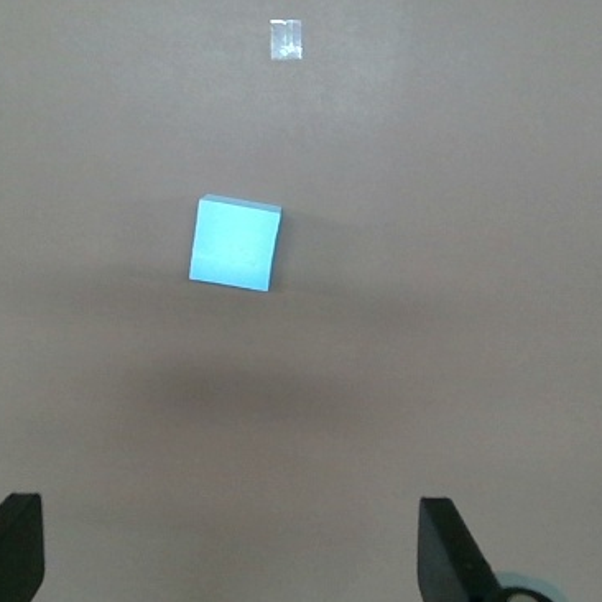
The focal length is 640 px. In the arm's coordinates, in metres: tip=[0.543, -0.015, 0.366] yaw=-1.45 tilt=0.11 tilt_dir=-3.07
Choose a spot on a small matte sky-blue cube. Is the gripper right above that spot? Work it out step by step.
Small matte sky-blue cube: at (232, 249)
Where the gripper would land: (261, 267)
Offset right in the picture ~ -0.020 m
Offset up in the picture ~ 0.015 m
Picture right, in the arm's axes = (cos(yaw), sin(yaw)) = (cos(-1.45), sin(-1.45)) = (0.121, -0.993)
Picture up, in the arm's axes = (-sin(yaw), cos(yaw)) = (0.993, 0.121)
Move = offset right * picture right + offset up * picture up = -0.020 * (0.121, -0.993) + 0.015 * (0.993, 0.121) = (0.012, 0.022) m
New position = tip + move = (0.543, -0.015) + (0.012, 0.022) = (0.555, 0.007) m
Distance to move = sqrt(0.012**2 + 0.022**2) = 0.025 m
Lined up (within 0.02 m)? 0.025 >= 0.02, so no
